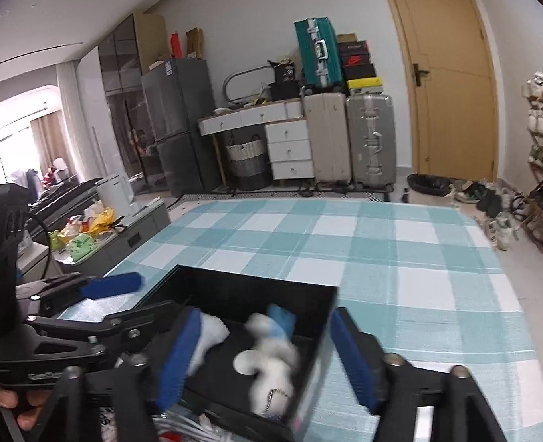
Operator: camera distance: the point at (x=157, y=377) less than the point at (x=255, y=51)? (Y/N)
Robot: Y
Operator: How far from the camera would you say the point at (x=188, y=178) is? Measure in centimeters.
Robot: 233
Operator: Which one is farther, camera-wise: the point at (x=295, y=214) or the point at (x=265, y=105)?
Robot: point at (x=265, y=105)
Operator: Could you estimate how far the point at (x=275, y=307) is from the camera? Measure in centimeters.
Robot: 21
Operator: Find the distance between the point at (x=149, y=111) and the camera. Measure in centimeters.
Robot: 215
